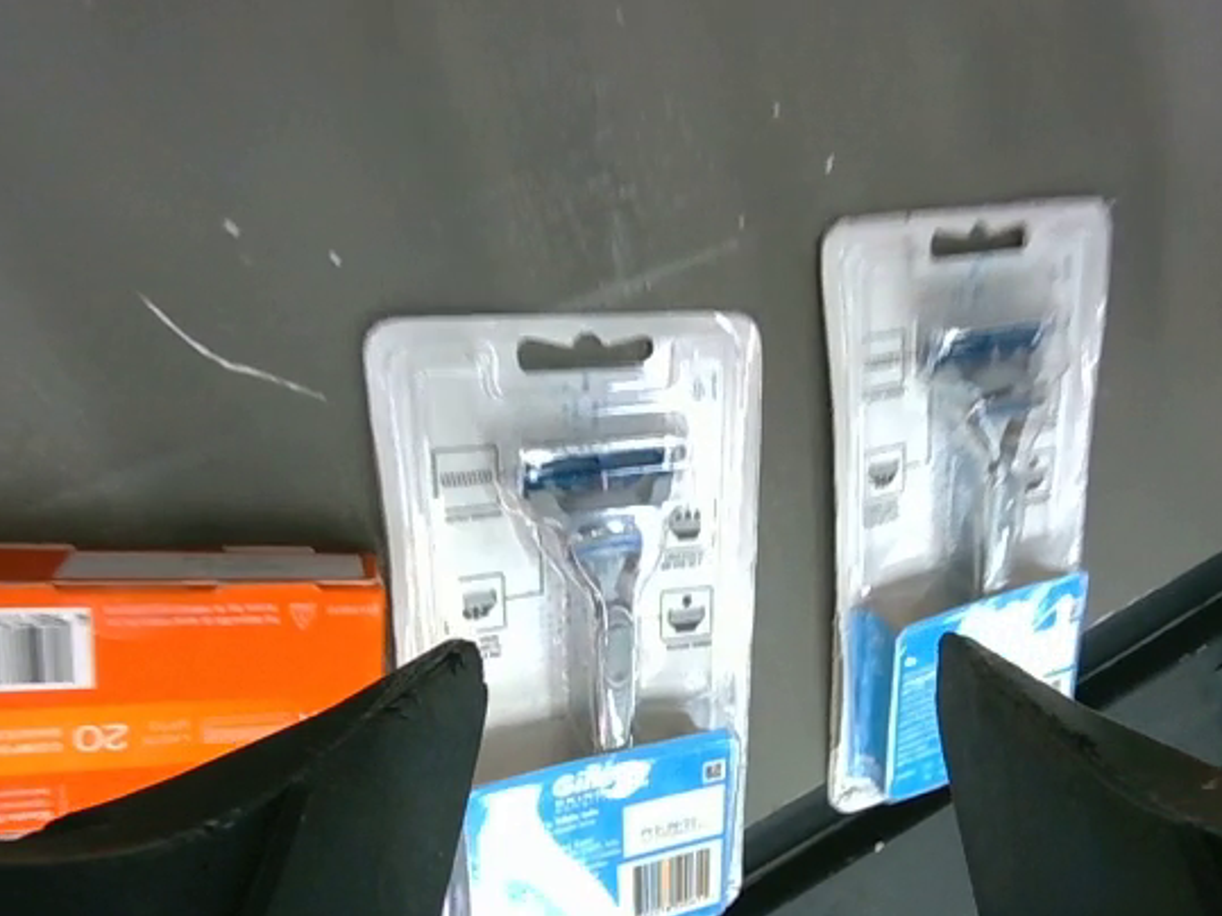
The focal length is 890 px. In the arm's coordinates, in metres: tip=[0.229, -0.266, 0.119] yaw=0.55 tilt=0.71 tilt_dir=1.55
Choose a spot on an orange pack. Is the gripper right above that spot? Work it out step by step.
Orange pack: at (116, 667)
Going straight down, the gripper lands at: (560, 526)
Error right in the image ≈ -0.102 m
Error up in the image ≈ -0.016 m
Image right, in the arm's axes = (cos(yaw), sin(yaw)) = (cos(0.55), sin(0.55)) = (0.853, 0.523)
Image up, in the arm's axes = (-sin(yaw), cos(yaw)) = (-0.523, 0.853)
Move = error right × image right + error up × image up = -0.102 × (0.853, 0.523) + (-0.016) × (-0.523, 0.853) = (-0.079, -0.067) m
New position = tip + move = (0.229, -0.266) + (-0.079, -0.067) = (0.150, -0.333) m
Distance to move = √((-0.079)² + (-0.067)²) = 0.104 m
Lined up (within 0.02 m)? 0.104 ≥ 0.02, so no
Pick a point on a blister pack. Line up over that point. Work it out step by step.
Blister pack: at (964, 316)
Going straight down, the gripper lands at: (560, 526)
Error right in the image ≈ 0.130 m
Error up in the image ≈ 0.049 m
Image right, in the arm's axes = (cos(yaw), sin(yaw)) = (cos(0.55), sin(0.55)) = (0.853, 0.523)
Image up, in the arm's axes = (-sin(yaw), cos(yaw)) = (-0.523, 0.853)
Move = error right × image right + error up × image up = 0.130 × (0.853, 0.523) + 0.049 × (-0.523, 0.853) = (0.085, 0.110) m
New position = tip + move = (0.229, -0.266) + (0.085, 0.110) = (0.314, -0.156) m
Distance to move = √(0.085² + 0.110²) = 0.139 m
Lined up before moving (within 0.02 m)? 0.139 ≥ 0.02, so no
